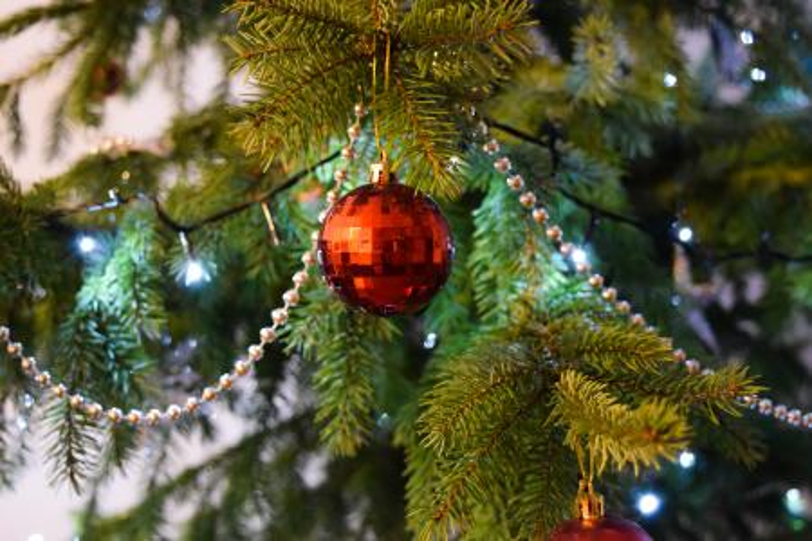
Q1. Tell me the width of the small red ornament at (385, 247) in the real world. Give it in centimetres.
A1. 5.9cm

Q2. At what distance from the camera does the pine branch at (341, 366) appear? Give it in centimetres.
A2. 80.8cm

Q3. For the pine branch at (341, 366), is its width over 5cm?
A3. No

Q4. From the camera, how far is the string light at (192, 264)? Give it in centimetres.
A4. 84.9cm

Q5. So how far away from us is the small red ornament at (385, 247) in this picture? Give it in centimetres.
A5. 66.8cm

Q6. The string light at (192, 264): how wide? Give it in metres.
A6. 0.009m

